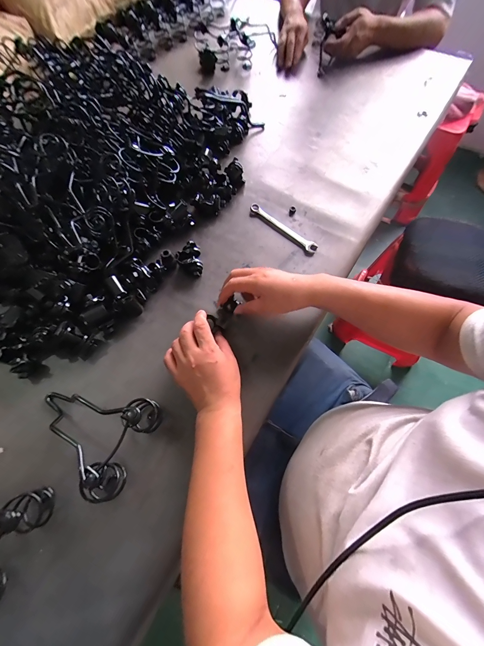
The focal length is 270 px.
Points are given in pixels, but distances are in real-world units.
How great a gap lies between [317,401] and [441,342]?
0.231 meters

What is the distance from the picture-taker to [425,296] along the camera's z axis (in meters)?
0.410

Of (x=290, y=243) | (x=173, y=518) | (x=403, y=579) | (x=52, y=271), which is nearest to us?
(x=403, y=579)

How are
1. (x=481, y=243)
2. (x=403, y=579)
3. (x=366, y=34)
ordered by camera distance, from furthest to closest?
(x=481, y=243) → (x=366, y=34) → (x=403, y=579)

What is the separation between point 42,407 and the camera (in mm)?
419

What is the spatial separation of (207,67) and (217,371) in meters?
0.836

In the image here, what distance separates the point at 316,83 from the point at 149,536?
103.7cm

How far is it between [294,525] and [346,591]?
137 millimetres

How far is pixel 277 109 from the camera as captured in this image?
689 millimetres

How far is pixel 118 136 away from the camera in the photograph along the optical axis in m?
0.459

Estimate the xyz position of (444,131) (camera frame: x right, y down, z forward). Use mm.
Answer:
(830, -787, 1115)

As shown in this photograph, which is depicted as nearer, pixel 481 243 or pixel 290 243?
pixel 290 243

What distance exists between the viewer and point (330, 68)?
0.732 m

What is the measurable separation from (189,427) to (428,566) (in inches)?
11.99

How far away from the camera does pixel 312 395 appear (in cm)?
53.0

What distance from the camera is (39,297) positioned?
43.8cm

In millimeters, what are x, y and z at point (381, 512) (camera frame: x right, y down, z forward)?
(139, 189, 271)

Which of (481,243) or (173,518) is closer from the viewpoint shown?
(173,518)

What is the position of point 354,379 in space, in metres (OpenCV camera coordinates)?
(0.234, 0.117, 0.563)

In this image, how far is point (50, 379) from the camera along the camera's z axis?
17.14 inches

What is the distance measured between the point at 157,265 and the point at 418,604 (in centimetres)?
50.2

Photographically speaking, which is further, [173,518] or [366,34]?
[366,34]

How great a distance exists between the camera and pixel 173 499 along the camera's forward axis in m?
0.376
